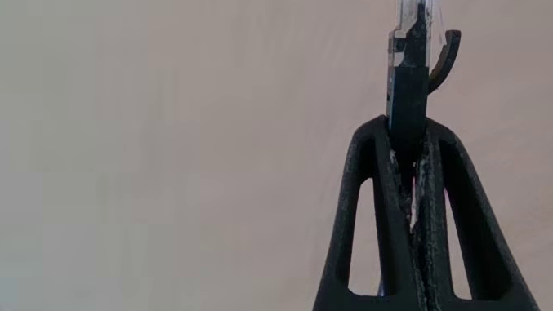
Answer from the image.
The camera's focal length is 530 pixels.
Query: I need the actual distance from pixel <146, 232> to pixel <72, 6>, not the on-screen one.
A. 27 centimetres
B. 49 centimetres
C. 15 centimetres
D. 9 centimetres
Result: D. 9 centimetres
Query: How far does the camera sit from pixel <85, 136>?
A. 70 centimetres
B. 129 centimetres
C. 21 centimetres
D. 38 centimetres
Result: C. 21 centimetres
Query: How far off is pixel <146, 232> from whoever took this picture?
A. 130 centimetres
B. 70 centimetres
C. 38 centimetres
D. 21 centimetres
Result: D. 21 centimetres
Query: Give me the range from the camera to pixel <220, 261>.
A. 21 centimetres
B. 14 centimetres
Result: A. 21 centimetres
